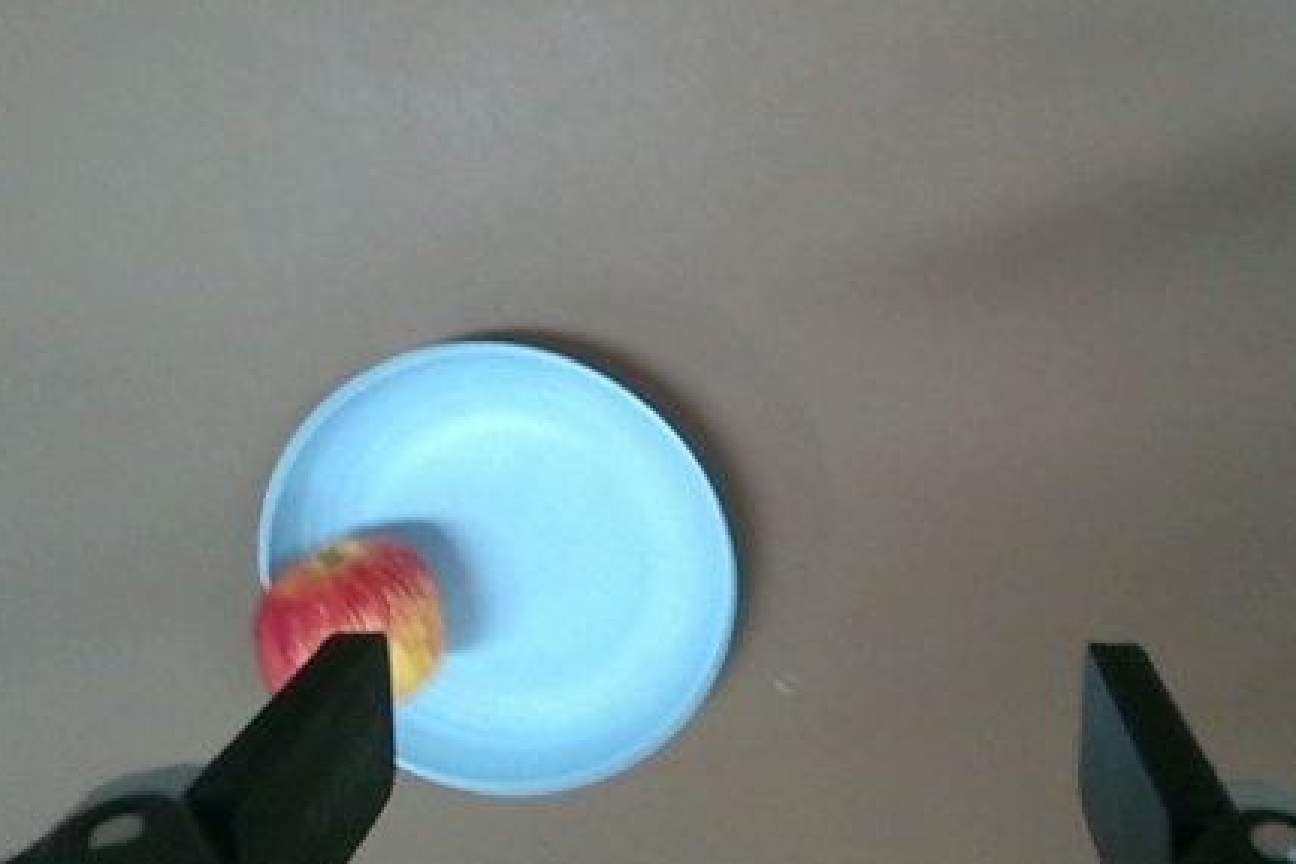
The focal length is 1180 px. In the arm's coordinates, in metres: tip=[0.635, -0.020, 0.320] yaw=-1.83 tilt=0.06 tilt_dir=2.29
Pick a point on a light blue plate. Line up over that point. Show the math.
Light blue plate: at (548, 545)
Spot straight below the gripper: (813, 313)
Gap right in the image ~ -0.117 m
Gap up in the image ~ -0.101 m
Image right, in the arm's axes = (cos(yaw), sin(yaw)) = (cos(-1.83), sin(-1.83)) = (-0.256, -0.967)
Image up, in the arm's axes = (-sin(yaw), cos(yaw)) = (0.967, -0.256)
Move = gap right * image right + gap up * image up = -0.117 * (-0.256, -0.967) + (-0.101) * (0.967, -0.256) = (-0.068, 0.139) m
New position = tip + move = (0.635, -0.020) + (-0.068, 0.139) = (0.567, 0.119) m
Distance to move = sqrt((-0.068)**2 + 0.139**2) = 0.155 m
Already lined up (within 0.02 m)? 0.155 >= 0.02, so no
